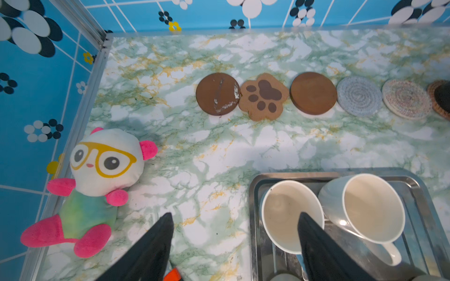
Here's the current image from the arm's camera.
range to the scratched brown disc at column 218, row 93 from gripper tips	334 mm.
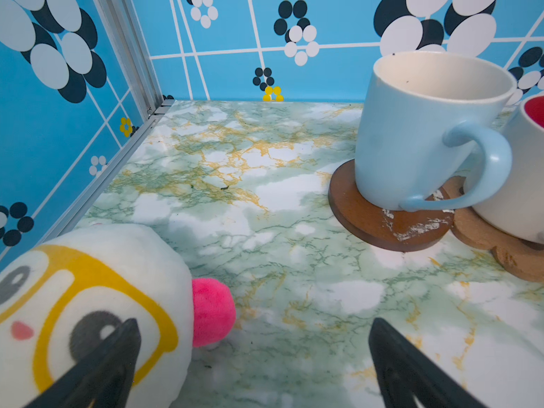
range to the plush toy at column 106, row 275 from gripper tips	78 mm.
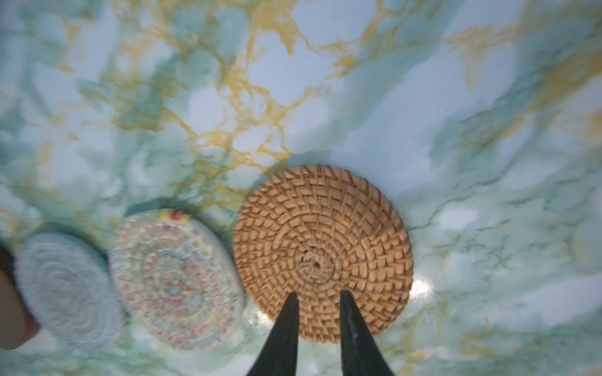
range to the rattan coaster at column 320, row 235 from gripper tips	32 mm.
